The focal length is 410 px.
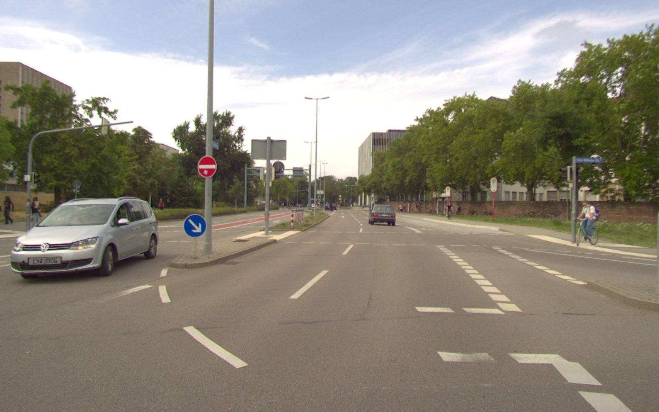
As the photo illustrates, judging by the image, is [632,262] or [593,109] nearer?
[632,262]

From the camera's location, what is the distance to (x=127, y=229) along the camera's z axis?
31.9 ft

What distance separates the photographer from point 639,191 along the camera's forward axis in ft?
138

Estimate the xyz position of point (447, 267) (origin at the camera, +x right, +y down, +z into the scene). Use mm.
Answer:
(2745, 1390, 9939)

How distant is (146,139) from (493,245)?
52.0 metres

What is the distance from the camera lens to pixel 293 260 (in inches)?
431

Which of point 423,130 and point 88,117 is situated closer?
point 88,117

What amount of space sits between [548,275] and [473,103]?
6177cm

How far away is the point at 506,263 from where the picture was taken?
10664 millimetres

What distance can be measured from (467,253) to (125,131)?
121ft

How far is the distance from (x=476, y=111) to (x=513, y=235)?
129 ft

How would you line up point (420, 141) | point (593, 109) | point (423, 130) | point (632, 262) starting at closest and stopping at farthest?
point (632, 262) < point (593, 109) < point (420, 141) < point (423, 130)

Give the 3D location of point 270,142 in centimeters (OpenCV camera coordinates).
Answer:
(-283, -292, 1945)

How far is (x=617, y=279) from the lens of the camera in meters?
8.96

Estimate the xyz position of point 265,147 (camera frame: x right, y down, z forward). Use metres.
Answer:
(-3.08, -2.70, 19.57)

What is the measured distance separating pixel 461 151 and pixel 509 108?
7.47 metres

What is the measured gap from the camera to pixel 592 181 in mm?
47271

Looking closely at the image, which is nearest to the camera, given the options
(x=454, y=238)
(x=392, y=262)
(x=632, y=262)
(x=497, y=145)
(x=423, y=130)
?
(x=392, y=262)

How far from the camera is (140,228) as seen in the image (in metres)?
10.5

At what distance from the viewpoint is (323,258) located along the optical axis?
1122cm

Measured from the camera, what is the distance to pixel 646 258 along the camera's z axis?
13.8m

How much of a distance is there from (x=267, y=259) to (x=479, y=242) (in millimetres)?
9284
